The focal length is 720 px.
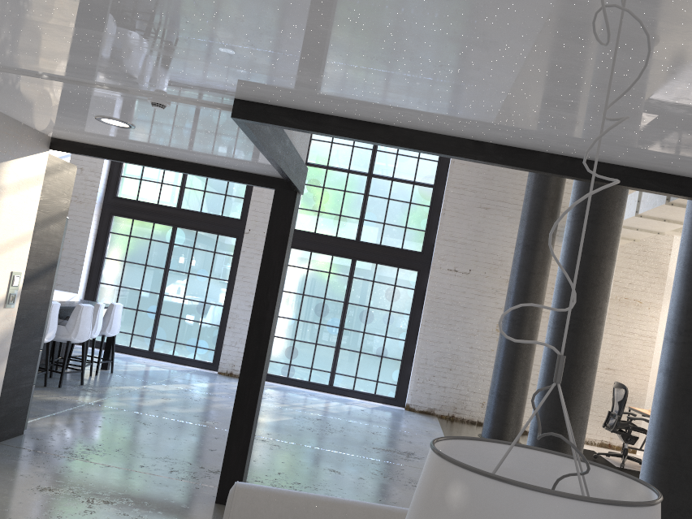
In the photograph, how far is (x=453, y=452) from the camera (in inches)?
45.2

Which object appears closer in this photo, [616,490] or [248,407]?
[616,490]

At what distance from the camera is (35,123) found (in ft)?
15.8

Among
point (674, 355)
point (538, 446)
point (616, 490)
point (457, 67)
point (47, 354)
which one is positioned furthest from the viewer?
point (47, 354)

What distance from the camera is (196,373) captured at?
11.1 meters

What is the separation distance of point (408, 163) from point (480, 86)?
9.51m

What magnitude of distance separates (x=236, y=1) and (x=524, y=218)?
8.44 m

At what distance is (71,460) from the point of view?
5.27 metres

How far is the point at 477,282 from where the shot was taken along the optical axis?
11258 mm

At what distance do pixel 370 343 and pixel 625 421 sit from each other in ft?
13.2

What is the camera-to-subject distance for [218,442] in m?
6.70

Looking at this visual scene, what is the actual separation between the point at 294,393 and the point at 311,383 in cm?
82

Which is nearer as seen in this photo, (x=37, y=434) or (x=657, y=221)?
(x=37, y=434)

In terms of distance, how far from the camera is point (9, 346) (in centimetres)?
518

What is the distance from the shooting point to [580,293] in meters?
6.73

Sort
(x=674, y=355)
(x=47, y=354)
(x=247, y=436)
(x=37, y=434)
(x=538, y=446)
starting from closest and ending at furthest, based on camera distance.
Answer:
(x=674, y=355), (x=247, y=436), (x=37, y=434), (x=538, y=446), (x=47, y=354)

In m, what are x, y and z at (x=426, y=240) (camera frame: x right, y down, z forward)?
(1.31, -0.30, 11.62)

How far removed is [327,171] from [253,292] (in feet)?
7.61

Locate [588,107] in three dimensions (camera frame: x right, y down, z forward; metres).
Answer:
(0.79, -0.50, 2.35)

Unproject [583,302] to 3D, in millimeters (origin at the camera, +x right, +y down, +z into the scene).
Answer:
(2235, 405, 6708)

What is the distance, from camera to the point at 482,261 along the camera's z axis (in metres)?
11.3

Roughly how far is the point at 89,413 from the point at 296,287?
17.0ft

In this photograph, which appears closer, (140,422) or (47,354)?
(140,422)
